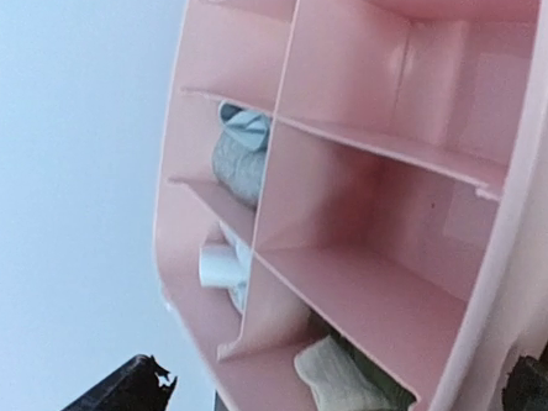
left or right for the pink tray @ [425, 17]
right
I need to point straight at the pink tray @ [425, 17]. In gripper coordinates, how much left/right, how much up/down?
right: 4.2 cm, up: 7.8 cm
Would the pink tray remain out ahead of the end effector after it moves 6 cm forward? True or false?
true
